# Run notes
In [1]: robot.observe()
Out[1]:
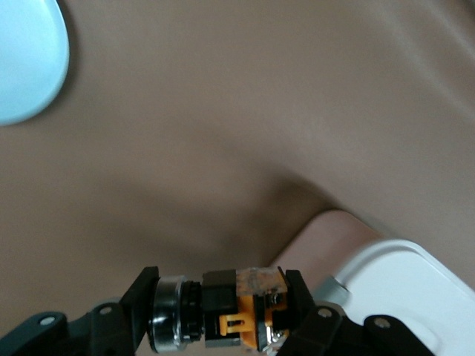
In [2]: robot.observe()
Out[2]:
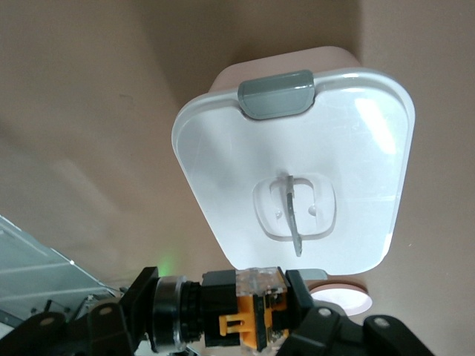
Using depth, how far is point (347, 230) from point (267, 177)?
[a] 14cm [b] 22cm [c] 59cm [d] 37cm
a

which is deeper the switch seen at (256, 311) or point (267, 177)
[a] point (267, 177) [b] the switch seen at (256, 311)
a

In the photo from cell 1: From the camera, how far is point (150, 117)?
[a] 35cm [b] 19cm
a

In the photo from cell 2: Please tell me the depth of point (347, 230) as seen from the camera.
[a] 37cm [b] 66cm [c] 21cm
a

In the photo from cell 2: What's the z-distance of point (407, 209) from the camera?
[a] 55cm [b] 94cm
a

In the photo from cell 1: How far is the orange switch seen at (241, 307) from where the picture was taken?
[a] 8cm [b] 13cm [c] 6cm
b

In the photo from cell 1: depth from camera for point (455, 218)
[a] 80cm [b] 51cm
b

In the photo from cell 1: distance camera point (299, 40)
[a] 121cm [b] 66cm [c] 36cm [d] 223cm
c

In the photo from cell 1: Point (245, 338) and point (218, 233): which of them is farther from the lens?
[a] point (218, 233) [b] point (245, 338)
a

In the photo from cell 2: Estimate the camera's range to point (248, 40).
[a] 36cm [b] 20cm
a

